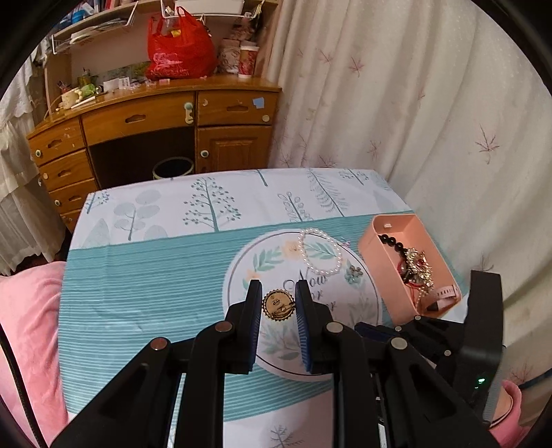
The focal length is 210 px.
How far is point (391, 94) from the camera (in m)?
0.404
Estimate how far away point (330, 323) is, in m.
0.080
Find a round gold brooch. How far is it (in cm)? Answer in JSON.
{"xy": [278, 306], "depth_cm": 12.7}
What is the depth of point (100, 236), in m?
0.240
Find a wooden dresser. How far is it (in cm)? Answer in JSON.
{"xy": [150, 128], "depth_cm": 66.9}
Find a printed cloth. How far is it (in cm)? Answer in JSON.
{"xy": [145, 276], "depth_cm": 22.3}
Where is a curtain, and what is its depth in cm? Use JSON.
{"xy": [414, 103], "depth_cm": 36.5}
